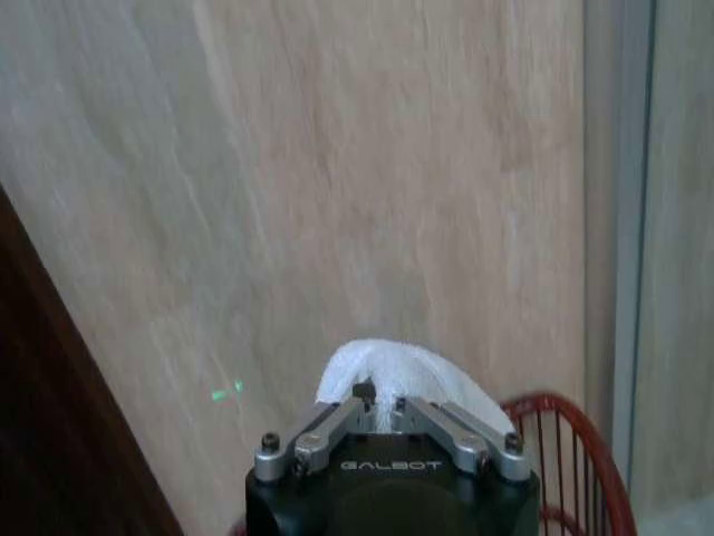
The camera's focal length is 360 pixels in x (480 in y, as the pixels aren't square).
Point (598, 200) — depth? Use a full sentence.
Relative to the camera, point (598, 200) sits at a depth of 31.9 centimeters.
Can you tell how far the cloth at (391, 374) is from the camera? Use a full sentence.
The camera is separated from the cloth at (391, 374) by 19.5 centimeters.
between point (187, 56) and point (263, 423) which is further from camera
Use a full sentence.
Given point (187, 56) and point (263, 423), the farther one from the lens is point (263, 423).
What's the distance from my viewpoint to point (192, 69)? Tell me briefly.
The z-distance from the camera to point (192, 69) is 25.5 centimeters.
